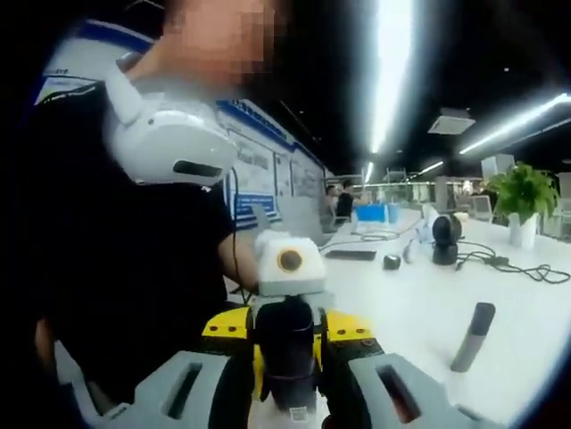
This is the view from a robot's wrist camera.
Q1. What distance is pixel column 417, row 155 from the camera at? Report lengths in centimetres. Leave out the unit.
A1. 430.2

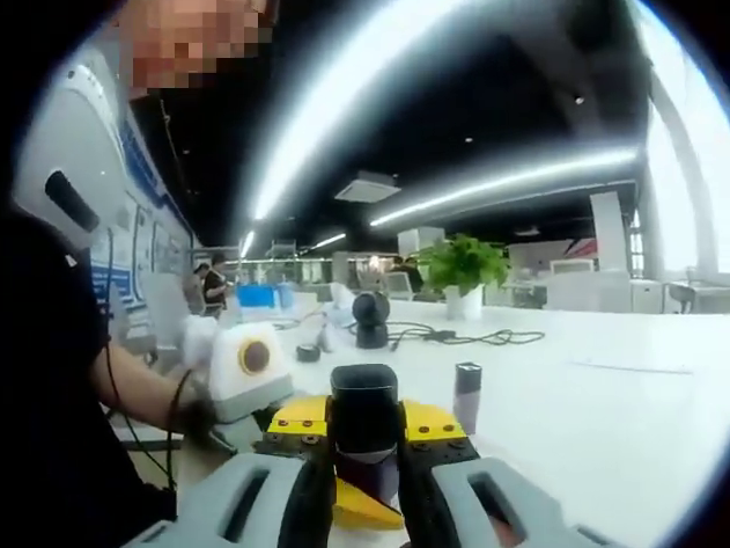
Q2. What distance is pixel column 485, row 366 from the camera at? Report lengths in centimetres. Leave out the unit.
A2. 38.7

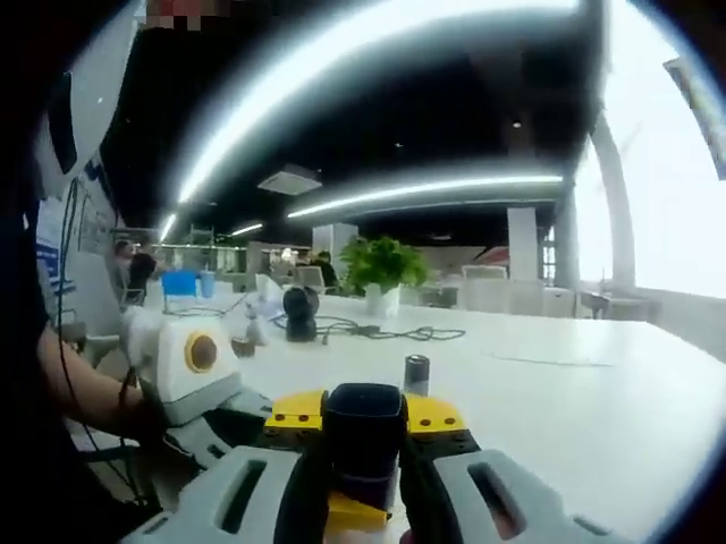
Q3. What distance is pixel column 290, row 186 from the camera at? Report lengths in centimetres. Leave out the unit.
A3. 372.6

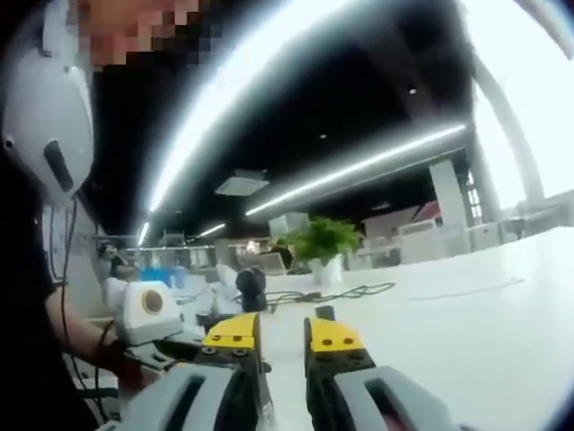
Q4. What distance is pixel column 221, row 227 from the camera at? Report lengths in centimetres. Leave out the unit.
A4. 539.9

